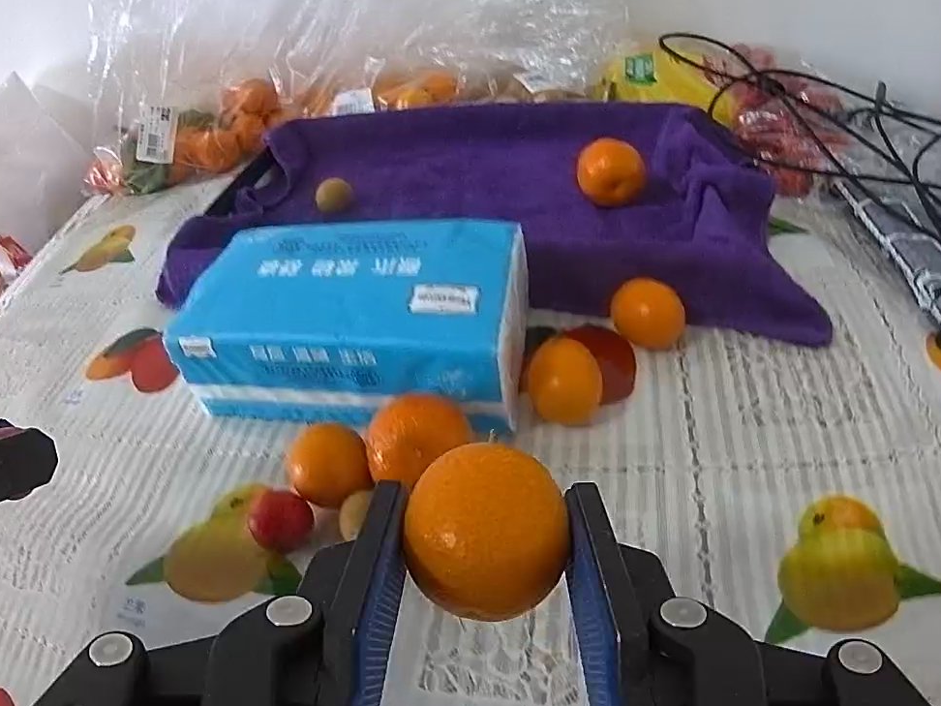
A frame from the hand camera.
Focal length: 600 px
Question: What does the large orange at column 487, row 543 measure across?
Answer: 2.8 centimetres

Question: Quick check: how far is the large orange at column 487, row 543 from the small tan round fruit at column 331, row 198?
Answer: 34.5 centimetres

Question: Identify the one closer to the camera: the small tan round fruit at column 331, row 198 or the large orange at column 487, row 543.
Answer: the large orange

